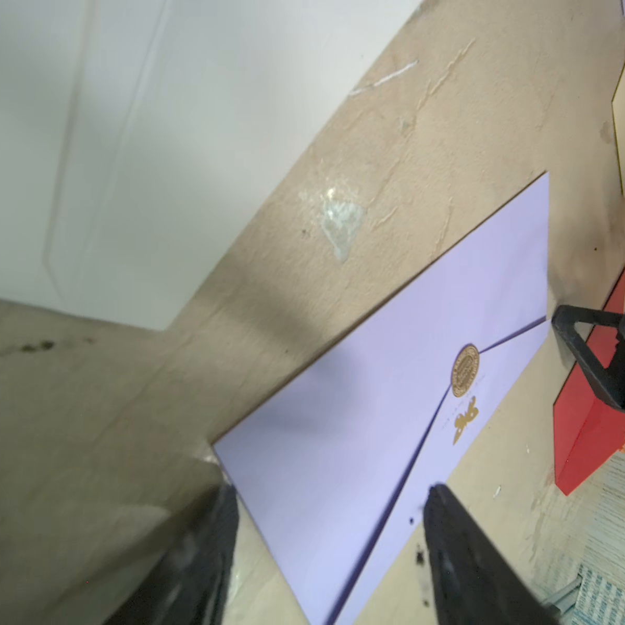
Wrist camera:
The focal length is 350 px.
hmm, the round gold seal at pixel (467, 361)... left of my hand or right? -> Right
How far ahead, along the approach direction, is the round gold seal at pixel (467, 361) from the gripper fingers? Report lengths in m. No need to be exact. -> About 0.08 meters
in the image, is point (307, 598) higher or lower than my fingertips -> Lower
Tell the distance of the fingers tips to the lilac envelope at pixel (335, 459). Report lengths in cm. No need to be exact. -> About 3 centimeters
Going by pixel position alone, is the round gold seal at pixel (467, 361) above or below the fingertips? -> Above
